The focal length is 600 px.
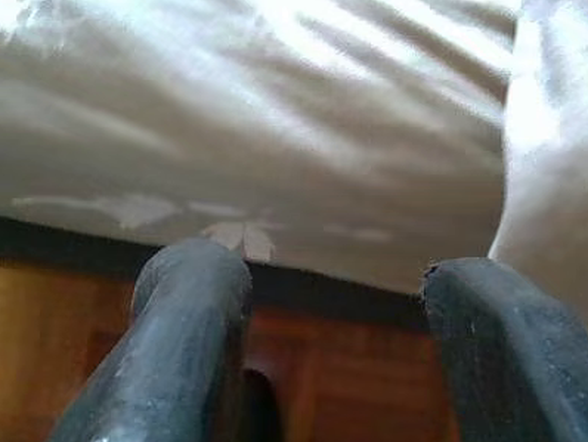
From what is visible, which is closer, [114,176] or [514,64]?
[514,64]

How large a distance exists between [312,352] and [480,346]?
0.629 m

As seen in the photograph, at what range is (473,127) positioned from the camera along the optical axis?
0.787ft

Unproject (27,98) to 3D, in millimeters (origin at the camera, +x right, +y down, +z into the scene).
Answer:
(-120, -55, 273)

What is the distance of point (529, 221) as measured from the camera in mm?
193

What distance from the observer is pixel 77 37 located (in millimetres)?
257

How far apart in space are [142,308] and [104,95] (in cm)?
21.1

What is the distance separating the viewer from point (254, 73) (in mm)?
258

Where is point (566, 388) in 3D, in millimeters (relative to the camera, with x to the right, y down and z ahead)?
(29, 18, 60)

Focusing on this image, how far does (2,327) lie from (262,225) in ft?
1.700

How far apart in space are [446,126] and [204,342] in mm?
199

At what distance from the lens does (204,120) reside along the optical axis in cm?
26.9

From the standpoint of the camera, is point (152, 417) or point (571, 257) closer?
point (152, 417)

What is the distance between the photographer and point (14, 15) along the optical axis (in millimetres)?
255

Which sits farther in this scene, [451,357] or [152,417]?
[451,357]

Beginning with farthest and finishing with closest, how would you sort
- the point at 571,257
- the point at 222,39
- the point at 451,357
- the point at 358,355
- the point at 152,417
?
the point at 358,355
the point at 222,39
the point at 571,257
the point at 451,357
the point at 152,417

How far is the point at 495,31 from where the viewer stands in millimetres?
234

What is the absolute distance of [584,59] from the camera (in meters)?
0.180

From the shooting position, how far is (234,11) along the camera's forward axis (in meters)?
0.252

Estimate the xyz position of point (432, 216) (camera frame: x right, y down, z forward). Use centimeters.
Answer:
(6.4, -0.2, 27.3)

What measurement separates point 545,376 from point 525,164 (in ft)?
0.459

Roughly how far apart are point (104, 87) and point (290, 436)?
524mm

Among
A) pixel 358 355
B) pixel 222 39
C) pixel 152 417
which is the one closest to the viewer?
pixel 152 417
